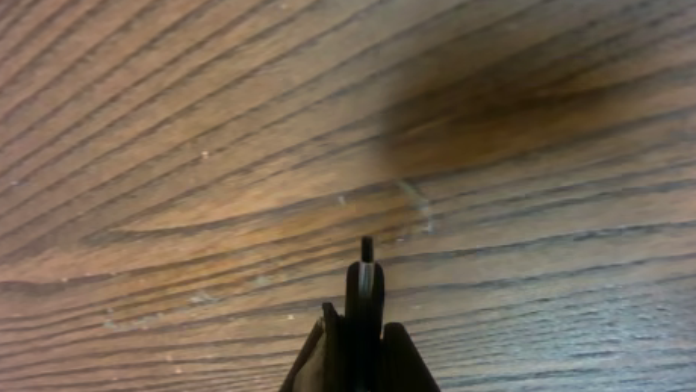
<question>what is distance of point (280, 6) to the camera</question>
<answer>12.8 centimeters</answer>
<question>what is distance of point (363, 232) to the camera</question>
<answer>14.0 centimeters</answer>
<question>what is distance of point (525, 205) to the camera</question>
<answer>12.2 centimeters</answer>
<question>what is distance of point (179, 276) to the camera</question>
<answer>16.8 centimeters</answer>
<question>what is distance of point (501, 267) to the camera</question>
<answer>12.9 centimeters</answer>
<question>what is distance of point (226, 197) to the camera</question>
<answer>15.2 centimeters</answer>
